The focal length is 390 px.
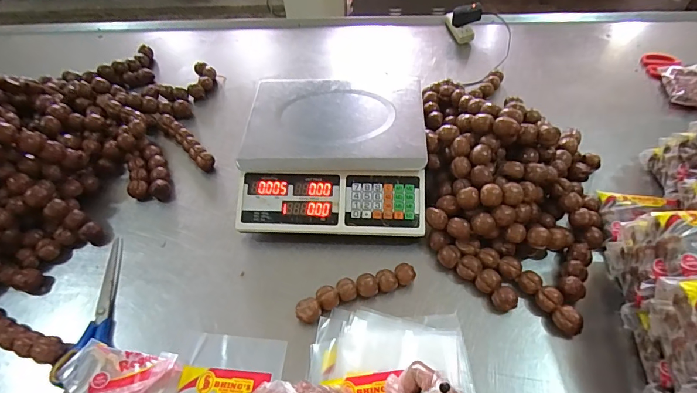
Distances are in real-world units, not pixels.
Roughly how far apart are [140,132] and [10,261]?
12.47 inches

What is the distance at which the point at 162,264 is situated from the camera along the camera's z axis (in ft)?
2.170

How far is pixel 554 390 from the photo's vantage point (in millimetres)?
516

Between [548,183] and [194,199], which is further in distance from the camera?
[194,199]

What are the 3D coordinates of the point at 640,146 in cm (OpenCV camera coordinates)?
(57.8, -9.9, 76.4)

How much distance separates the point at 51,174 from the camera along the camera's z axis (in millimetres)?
718

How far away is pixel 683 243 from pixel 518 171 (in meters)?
0.230

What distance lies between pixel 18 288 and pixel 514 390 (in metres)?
0.786

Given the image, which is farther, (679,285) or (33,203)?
(33,203)

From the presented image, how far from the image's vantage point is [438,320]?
575mm

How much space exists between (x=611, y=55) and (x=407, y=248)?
0.763 metres

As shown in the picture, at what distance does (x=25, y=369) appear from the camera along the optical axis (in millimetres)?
573

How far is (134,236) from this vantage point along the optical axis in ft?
2.291

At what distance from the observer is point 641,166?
744 mm

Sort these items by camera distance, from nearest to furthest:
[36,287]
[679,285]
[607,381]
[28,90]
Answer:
[679,285]
[607,381]
[36,287]
[28,90]

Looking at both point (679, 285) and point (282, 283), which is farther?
point (282, 283)

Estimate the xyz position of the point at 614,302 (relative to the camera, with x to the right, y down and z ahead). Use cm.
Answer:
(40.5, 16.1, 58.9)

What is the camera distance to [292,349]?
22.17 inches

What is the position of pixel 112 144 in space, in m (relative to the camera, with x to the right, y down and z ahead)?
(-0.474, -0.105, 0.776)

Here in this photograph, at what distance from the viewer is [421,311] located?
587 millimetres

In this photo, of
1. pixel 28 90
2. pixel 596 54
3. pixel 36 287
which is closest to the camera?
pixel 36 287

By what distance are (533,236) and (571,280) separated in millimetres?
80

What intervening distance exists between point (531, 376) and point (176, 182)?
71.1cm
